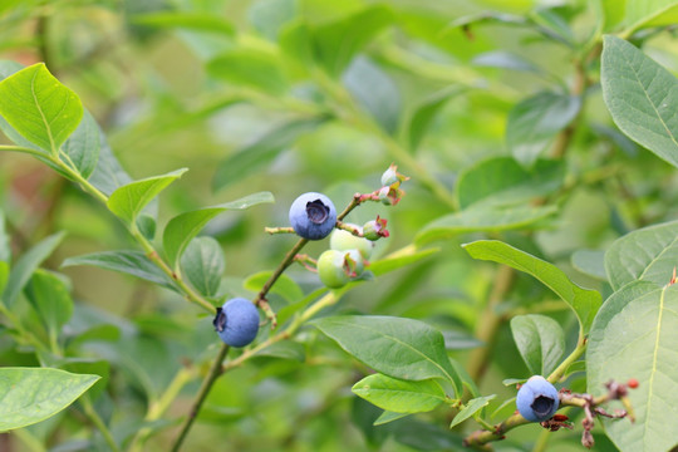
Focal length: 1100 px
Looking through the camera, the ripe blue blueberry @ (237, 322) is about 303 mm away.
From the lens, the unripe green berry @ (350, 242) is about 312 mm away.
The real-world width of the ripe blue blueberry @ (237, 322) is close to 13 mm.
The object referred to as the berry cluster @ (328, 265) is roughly 67 mm long.
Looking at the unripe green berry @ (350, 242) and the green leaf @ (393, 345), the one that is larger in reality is the green leaf.
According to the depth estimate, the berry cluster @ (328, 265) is 301 mm from the camera.
